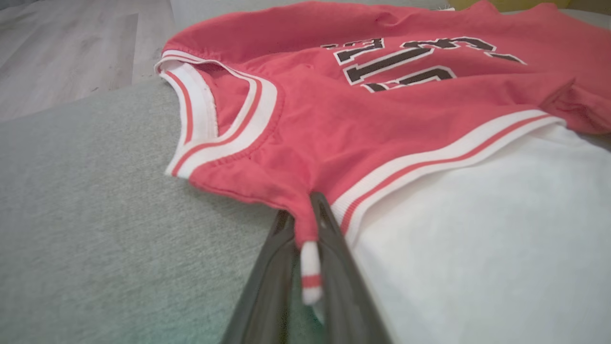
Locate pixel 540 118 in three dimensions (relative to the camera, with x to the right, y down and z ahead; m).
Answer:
(0.112, -0.031, 0.106)

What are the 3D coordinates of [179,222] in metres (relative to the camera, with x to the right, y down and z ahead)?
(-0.054, 0.017, 0.099)

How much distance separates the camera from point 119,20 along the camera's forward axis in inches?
56.79

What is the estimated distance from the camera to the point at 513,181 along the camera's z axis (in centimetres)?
9.6

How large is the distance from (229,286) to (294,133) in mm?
81

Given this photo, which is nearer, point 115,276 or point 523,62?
point 115,276

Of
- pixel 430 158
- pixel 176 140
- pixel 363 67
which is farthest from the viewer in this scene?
pixel 363 67

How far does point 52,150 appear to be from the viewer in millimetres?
139

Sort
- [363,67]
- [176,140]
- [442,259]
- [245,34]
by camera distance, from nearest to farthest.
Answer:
[442,259], [176,140], [363,67], [245,34]

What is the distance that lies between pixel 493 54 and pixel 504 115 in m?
0.101

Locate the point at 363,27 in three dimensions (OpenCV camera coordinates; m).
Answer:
(0.056, -0.149, 0.221)

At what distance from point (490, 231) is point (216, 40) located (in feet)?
0.739

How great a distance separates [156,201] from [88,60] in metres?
1.517

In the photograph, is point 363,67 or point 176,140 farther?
point 363,67

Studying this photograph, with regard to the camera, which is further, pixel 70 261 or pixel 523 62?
pixel 523 62

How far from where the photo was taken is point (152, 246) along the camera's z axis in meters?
0.092

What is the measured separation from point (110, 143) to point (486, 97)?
0.725 feet

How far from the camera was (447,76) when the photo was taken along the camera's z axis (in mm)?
150

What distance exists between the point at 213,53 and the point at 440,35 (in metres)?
0.208

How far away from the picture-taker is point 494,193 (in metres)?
0.095

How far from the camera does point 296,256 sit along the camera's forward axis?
7.8 centimetres

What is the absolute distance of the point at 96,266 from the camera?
8.8 cm

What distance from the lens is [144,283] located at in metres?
0.083
